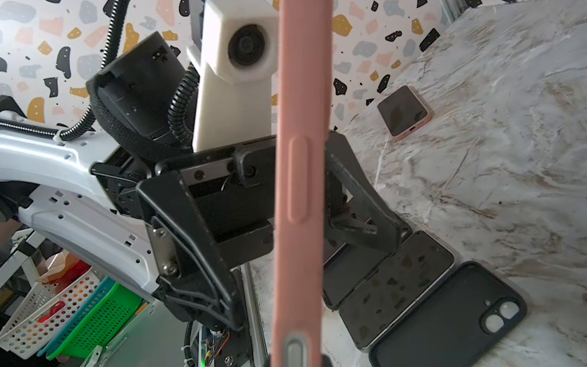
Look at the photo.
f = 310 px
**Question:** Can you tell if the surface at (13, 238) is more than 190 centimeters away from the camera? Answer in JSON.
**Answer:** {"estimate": false}

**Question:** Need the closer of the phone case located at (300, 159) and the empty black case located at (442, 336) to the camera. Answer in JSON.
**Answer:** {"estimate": "phone case"}

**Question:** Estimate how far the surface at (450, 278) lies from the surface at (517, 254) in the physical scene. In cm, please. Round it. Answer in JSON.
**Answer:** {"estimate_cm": 7}

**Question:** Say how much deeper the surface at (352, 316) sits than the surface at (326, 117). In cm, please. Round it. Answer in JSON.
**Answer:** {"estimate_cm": 32}

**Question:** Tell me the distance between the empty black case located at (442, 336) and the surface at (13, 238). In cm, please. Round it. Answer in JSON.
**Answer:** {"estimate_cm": 97}

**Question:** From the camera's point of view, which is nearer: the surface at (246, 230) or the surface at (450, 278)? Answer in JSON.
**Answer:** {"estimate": "surface at (246, 230)"}

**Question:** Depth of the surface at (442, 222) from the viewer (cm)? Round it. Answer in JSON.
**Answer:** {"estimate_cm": 39}

